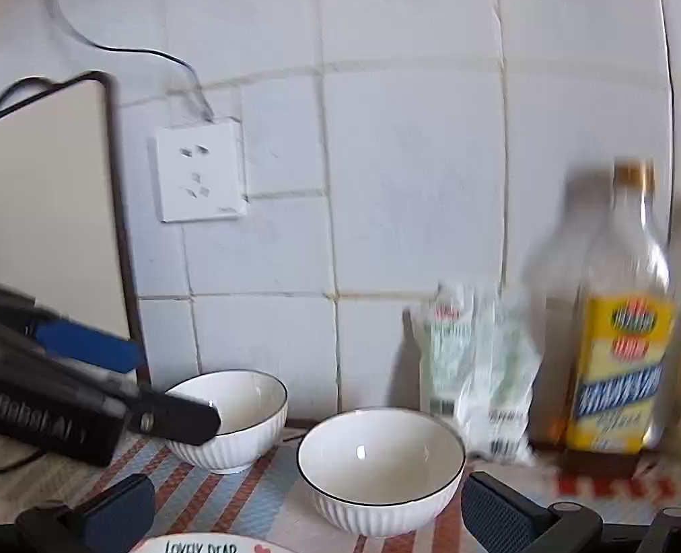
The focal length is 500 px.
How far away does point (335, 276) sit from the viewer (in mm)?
457

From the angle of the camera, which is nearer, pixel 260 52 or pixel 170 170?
pixel 260 52

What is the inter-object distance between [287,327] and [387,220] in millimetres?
143

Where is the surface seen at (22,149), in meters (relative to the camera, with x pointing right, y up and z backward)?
(-0.349, 0.160, -0.470)

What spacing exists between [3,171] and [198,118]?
0.258 metres

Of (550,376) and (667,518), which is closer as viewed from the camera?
(667,518)

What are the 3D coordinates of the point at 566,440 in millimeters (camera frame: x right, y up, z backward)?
(193, -129, -374)

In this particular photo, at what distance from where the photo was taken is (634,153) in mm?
368

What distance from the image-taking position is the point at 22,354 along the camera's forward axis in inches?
5.87

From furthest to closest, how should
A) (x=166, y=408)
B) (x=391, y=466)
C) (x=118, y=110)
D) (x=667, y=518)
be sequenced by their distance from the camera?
1. (x=118, y=110)
2. (x=391, y=466)
3. (x=166, y=408)
4. (x=667, y=518)

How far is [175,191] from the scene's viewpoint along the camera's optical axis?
0.463m

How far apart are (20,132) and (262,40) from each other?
293 mm

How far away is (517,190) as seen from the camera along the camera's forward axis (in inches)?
15.81

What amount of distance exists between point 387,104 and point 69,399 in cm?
34.9

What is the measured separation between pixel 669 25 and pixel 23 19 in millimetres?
663

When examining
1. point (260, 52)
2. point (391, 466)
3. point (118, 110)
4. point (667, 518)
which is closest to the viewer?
point (667, 518)

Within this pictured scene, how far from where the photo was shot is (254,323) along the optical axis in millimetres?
487

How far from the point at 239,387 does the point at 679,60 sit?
516mm

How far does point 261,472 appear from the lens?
16.46 inches

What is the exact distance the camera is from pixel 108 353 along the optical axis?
0.778ft

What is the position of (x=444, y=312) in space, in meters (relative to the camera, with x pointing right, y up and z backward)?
(0.091, -0.030, -0.433)

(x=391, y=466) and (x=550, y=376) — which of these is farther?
(x=550, y=376)

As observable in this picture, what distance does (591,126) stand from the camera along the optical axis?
372mm
